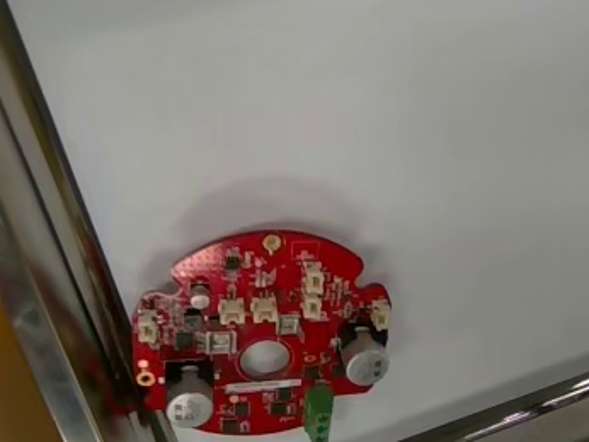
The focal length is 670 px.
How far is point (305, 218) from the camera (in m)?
0.242
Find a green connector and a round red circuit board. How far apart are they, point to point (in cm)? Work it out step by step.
Green connector: at (319, 403), depth ≈ 24.9 cm
Round red circuit board: at (264, 328), depth ≈ 23.7 cm
Difference across the image ≈ 3.6 cm
Depth difference = 24.9 - 23.7 = 1.2 cm
Total distance = √(difference across the image² + depth difference²) = √(3.6² + 1.2²) = 3.8 cm
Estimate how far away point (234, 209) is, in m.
0.235
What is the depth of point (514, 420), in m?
0.284
